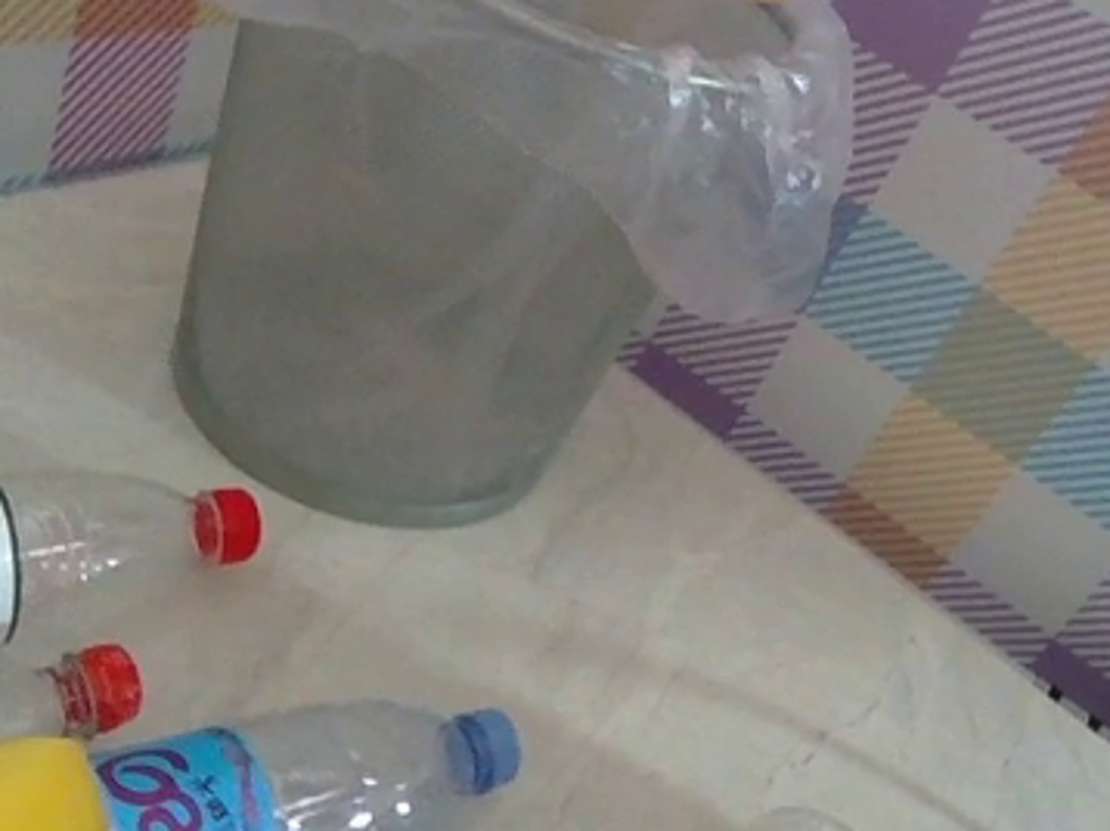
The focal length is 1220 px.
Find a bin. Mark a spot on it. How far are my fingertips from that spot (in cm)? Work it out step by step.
Where the fingertips would meet: at (712, 802), depth ~ 9.3 cm
Bin: at (379, 308), depth ~ 52.8 cm
Forward = object depth - fingertip depth = 52.8 - 9.3 = 43.5 cm
Right of the fingertips ~ -14.0 cm
Down from the fingertips ~ -5.0 cm
Distance = sqrt(forward**2 + right**2 + down**2) = sqrt(43.5**2 + (-14.0)**2 + (-5.0)**2) = 46.0 cm
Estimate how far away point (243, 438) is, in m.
0.580
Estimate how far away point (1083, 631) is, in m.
0.810
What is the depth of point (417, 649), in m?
0.552
